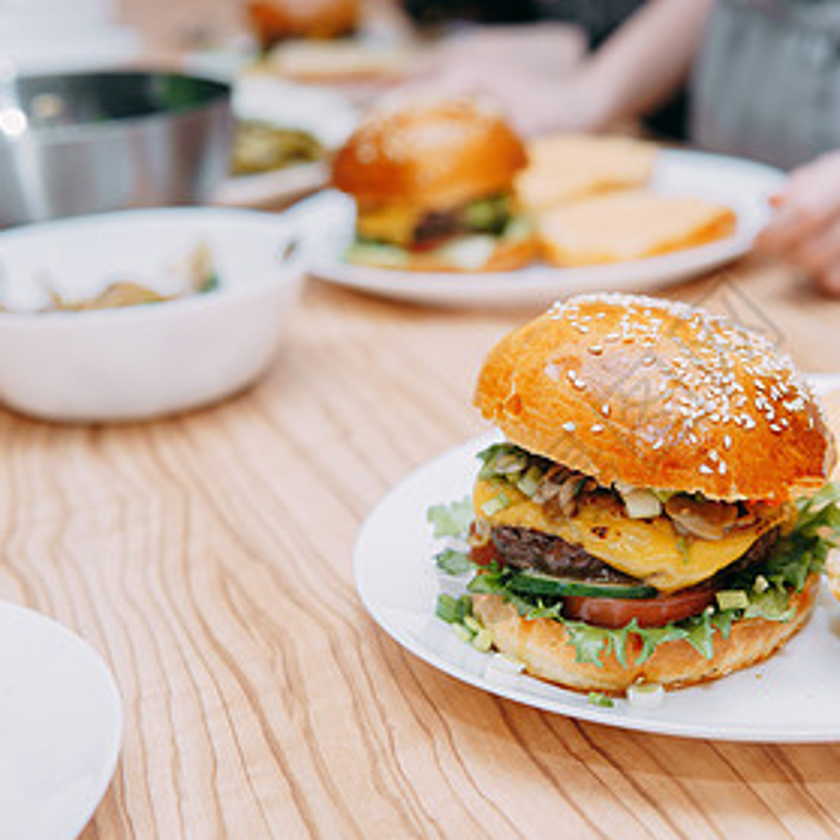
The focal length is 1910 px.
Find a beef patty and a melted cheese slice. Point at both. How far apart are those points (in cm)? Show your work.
Beef patty: at (588, 564), depth ≈ 60.9 cm
Melted cheese slice: at (633, 537), depth ≈ 60.1 cm
Offset across the image ≈ 1.7 cm
Depth offset = 60.9 − 60.1 = 0.8 cm
Distance = √(offset across the image² + depth offset²) = √(1.7² + 0.8²) = 1.9 cm
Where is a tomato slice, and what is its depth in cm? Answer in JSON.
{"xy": [639, 609], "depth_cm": 60.2}
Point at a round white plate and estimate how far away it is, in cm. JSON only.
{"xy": [832, 648], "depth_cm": 61.6}
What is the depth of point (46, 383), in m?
0.787
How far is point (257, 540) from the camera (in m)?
0.713
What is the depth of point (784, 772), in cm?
56.6
